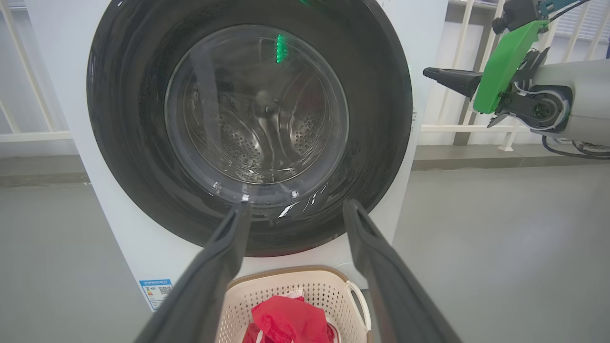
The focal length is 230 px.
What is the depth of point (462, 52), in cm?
125.4
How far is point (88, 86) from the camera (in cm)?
29.2
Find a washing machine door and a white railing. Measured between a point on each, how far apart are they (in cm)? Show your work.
Washing machine door: pixel (128, 119), depth ≈ 32.2 cm
White railing: pixel (476, 128), depth ≈ 129.5 cm
Difference in the image plane ≈ 122.4 cm
Depth difference = 129.5 − 32.2 = 97.3 cm
Total distance = √(difference in the image plane² + depth difference²) = √(122.4² + 97.3²) = 156.4 cm
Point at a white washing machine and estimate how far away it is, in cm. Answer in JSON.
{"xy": [429, 28], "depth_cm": 35.1}
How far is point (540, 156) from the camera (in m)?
1.288
